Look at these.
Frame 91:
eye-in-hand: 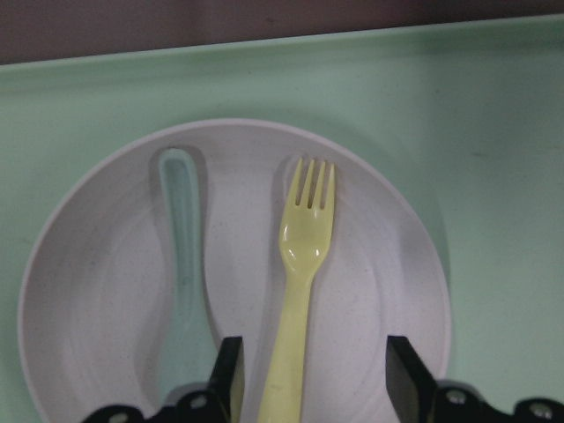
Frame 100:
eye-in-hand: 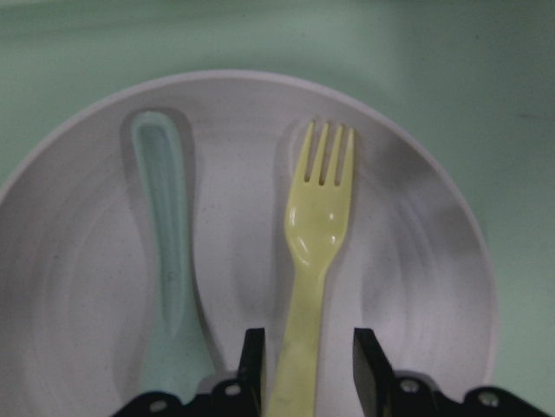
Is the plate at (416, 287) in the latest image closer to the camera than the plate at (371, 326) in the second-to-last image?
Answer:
Yep
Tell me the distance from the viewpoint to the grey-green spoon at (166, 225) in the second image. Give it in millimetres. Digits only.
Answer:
160
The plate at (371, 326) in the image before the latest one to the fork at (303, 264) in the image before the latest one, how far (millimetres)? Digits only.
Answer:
52
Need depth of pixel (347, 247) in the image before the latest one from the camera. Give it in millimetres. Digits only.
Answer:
209
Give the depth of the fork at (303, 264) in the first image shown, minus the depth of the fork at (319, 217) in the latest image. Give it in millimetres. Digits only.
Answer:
42
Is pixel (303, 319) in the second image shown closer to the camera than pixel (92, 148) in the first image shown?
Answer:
Yep
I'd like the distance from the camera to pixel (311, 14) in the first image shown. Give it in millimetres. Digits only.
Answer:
198
